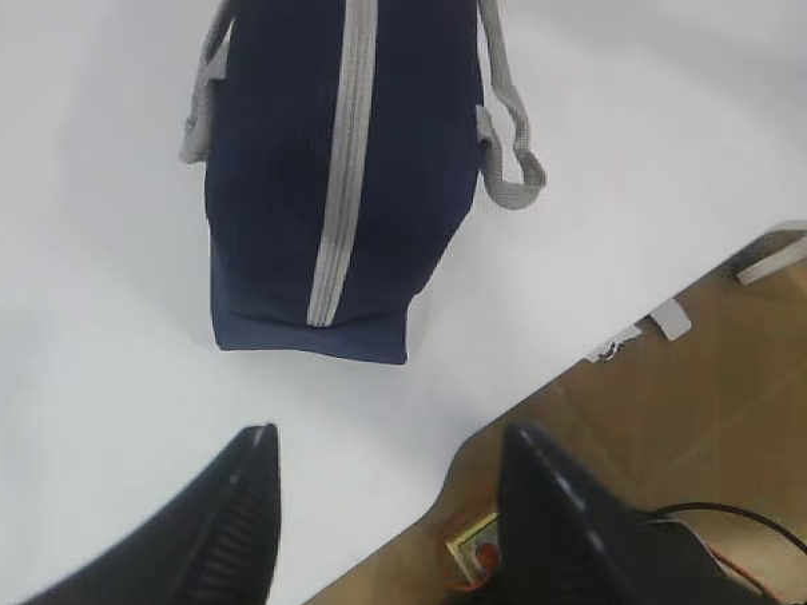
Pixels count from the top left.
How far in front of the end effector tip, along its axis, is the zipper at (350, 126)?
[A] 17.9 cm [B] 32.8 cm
A

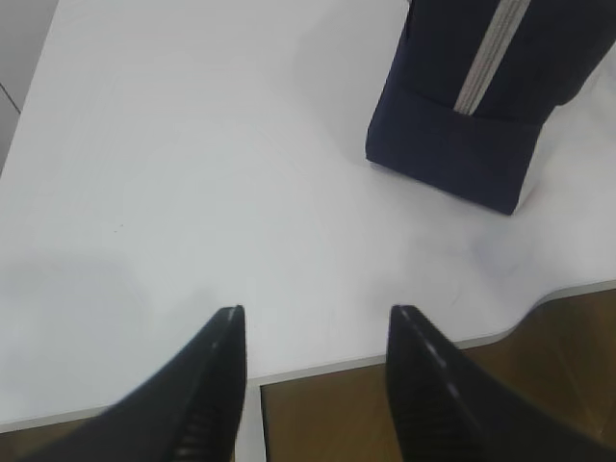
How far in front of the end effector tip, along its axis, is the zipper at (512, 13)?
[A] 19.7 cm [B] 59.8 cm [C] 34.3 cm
A

